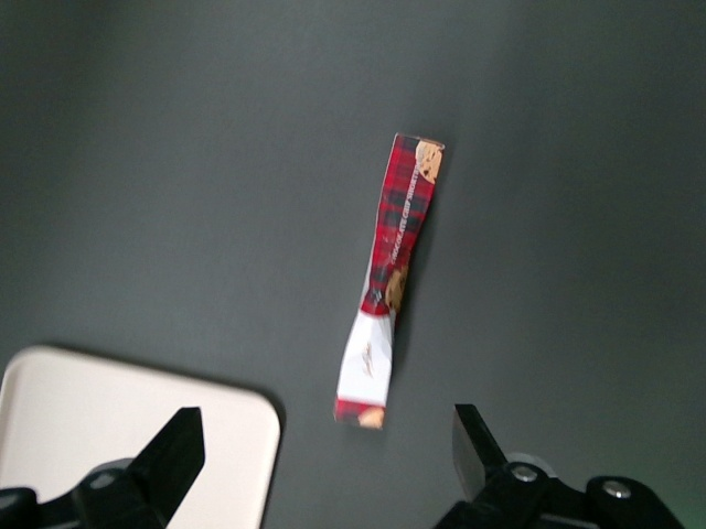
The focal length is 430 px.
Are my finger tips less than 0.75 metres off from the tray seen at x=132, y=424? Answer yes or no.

yes

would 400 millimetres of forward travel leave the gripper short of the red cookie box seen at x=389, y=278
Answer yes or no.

no

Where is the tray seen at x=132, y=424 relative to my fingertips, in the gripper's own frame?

Measured from the fingertips in the gripper frame, the tray seen at x=132, y=424 lies 22.2 centimetres to the left, 15.7 centimetres down and 26.5 centimetres forward.

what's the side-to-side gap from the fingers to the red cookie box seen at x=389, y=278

The side-to-side move that centers the gripper on the red cookie box seen at x=389, y=278 is 4.3 centimetres to the right.

